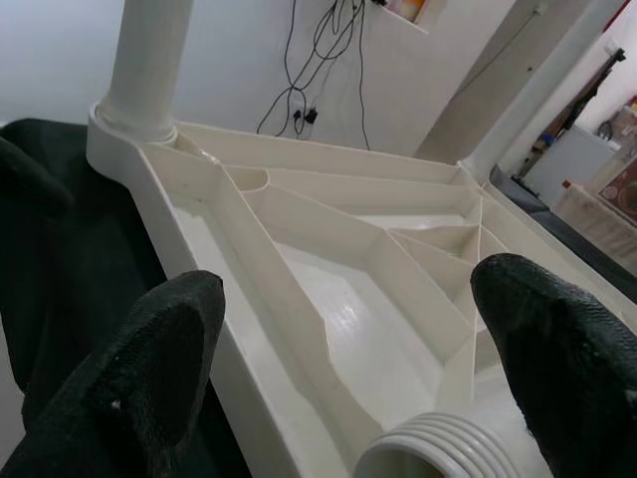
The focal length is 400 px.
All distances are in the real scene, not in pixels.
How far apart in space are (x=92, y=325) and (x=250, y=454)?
0.104m

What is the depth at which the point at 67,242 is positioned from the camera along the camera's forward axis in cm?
23.9

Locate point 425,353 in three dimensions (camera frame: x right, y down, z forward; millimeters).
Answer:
(73, 83, 274)

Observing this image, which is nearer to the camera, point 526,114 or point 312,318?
point 312,318

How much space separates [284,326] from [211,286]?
130mm

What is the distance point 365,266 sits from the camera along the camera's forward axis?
32.9cm

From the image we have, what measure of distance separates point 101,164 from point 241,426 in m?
0.211

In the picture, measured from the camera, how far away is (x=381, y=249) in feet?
1.092

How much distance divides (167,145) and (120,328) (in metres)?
0.245

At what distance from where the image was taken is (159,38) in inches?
9.74

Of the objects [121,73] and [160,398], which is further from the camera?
[121,73]

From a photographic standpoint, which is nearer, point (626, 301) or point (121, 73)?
point (121, 73)

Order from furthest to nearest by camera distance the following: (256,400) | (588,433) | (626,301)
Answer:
(626,301), (256,400), (588,433)

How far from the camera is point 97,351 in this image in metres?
0.065

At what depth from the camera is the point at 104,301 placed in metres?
0.213

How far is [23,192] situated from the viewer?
0.539 ft

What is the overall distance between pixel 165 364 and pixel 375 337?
21.4 centimetres

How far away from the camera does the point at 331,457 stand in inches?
6.92

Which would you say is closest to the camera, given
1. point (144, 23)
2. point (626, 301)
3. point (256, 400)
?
point (256, 400)

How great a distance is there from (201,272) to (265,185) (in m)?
0.208

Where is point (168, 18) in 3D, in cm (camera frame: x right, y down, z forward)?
(-9.1, -12.9, 24.2)

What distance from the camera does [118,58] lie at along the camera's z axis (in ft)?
0.854

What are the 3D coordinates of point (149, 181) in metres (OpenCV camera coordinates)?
(-0.106, -0.031, 0.252)
